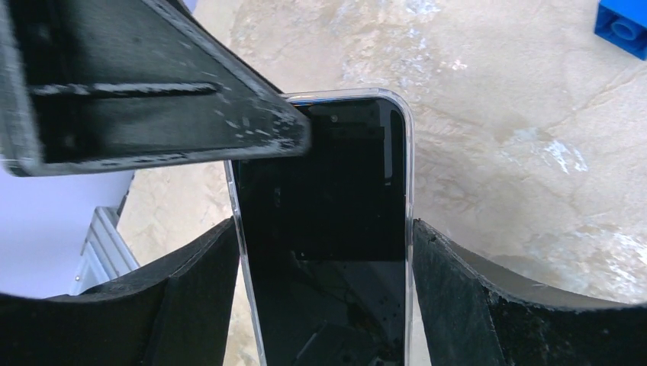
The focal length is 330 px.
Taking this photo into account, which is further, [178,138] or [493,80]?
[493,80]

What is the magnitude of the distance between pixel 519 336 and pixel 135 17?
126 mm

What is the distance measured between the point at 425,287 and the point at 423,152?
0.524ft

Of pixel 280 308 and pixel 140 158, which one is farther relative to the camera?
pixel 280 308

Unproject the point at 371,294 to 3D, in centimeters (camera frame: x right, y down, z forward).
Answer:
(1.8, 4.7, 14.4)

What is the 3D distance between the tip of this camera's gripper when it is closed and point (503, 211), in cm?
13.1

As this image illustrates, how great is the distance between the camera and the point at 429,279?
0.325 feet

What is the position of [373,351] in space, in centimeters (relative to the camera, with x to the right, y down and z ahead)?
(2.0, 7.5, 15.1)

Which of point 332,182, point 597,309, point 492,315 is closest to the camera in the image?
point 597,309

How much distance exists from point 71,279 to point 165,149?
0.673 metres

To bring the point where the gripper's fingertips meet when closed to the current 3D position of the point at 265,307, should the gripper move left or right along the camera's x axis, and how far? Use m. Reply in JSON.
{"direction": "left", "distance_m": 0.027}

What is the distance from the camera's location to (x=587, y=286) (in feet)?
0.601

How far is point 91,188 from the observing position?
0.548m

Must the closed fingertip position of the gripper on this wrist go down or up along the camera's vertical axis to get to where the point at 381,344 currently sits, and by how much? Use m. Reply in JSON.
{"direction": "down", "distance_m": 0.045}

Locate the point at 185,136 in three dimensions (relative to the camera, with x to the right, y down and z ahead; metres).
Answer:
(-0.048, -0.017, 0.108)

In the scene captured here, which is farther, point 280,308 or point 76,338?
point 280,308

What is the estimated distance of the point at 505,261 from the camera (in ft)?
0.681

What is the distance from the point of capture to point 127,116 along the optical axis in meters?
0.104

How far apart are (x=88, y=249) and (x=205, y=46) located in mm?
619

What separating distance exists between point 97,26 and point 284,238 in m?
0.096

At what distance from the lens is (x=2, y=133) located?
0.291 feet

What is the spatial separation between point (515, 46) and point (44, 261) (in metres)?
0.730

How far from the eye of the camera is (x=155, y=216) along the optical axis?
46.4cm

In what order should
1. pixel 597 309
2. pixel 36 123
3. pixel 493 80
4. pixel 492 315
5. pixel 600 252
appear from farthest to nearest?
1. pixel 493 80
2. pixel 600 252
3. pixel 36 123
4. pixel 492 315
5. pixel 597 309

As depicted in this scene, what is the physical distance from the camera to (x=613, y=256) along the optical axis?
0.585 ft

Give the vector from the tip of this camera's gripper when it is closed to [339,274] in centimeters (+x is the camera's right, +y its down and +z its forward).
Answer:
(0.6, 1.1, -0.5)

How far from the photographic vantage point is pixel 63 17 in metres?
0.095
